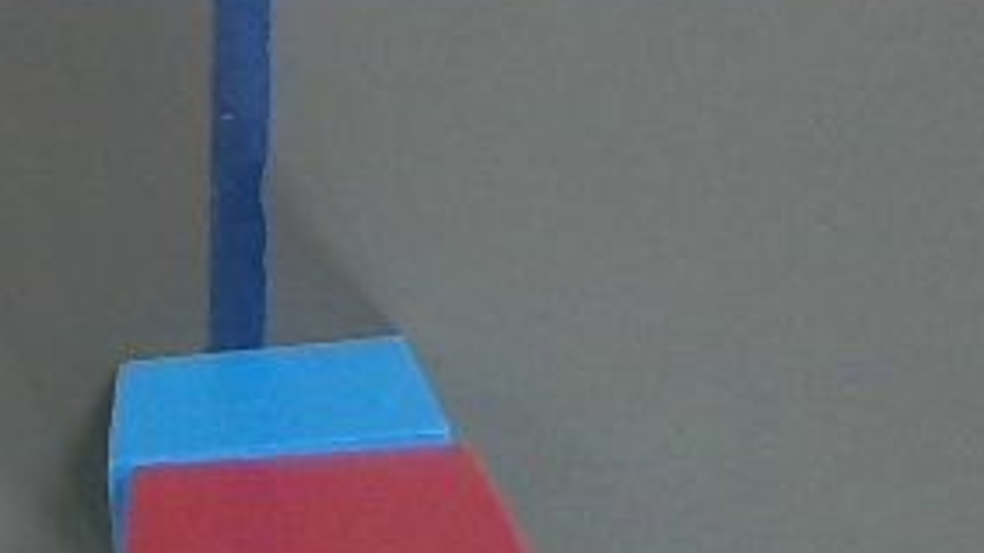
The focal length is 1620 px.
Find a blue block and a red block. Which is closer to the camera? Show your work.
Blue block: at (302, 397), depth ≈ 25.6 cm
Red block: at (271, 544), depth ≈ 20.6 cm
Compare the depths: 20.6 < 25.6
Closer to the camera: red block
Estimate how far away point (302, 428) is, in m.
0.243
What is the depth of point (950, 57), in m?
0.283
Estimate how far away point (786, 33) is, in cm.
28.1
